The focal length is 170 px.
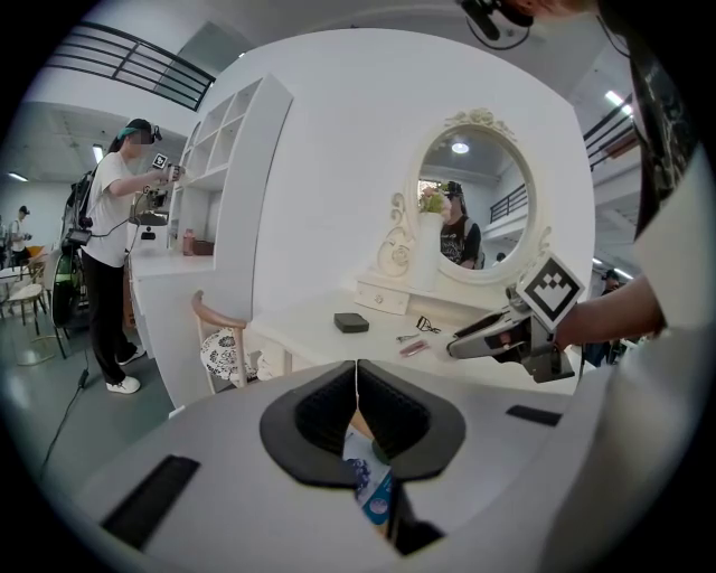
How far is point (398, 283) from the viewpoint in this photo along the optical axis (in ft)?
1.799

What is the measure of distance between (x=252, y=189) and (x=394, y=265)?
2.725ft

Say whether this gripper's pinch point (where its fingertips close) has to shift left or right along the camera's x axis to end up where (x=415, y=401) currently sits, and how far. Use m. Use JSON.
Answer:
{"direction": "right", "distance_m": 0.017}

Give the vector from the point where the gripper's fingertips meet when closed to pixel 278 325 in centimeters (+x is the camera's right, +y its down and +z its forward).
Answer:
(-17.1, 3.3, 21.3)

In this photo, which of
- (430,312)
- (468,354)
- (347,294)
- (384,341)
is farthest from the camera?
(347,294)

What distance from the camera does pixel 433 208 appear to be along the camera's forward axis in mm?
459

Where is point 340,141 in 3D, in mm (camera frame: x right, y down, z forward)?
(-76, -660, 647)

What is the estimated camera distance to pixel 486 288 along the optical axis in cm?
51.6

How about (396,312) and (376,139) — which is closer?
(396,312)

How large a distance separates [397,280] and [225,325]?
1.940 ft

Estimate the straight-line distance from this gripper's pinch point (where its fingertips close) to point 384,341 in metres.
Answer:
0.239

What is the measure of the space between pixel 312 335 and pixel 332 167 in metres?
0.724

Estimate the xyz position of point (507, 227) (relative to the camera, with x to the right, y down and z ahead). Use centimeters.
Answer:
(56.6, -20.9, 49.4)

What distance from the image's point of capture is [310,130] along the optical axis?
0.694 m

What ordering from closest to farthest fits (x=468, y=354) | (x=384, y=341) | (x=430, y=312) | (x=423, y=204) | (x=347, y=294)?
(x=468, y=354), (x=384, y=341), (x=423, y=204), (x=430, y=312), (x=347, y=294)

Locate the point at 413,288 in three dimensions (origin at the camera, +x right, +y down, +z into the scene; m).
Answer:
(0.174, 0.016, 0.506)

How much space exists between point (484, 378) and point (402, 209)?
0.562 m

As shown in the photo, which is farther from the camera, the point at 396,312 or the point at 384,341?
the point at 396,312

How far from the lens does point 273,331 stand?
0.994ft

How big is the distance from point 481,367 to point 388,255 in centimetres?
45.2

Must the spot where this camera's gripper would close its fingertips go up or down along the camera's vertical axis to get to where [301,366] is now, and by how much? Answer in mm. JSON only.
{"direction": "down", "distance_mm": 127}

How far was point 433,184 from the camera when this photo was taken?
55.6 centimetres

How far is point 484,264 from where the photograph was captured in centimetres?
53.2

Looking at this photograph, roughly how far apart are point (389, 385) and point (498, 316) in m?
0.230

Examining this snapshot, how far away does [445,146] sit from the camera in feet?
1.687

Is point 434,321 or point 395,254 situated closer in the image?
point 434,321

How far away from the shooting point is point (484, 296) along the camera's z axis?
20.41 inches
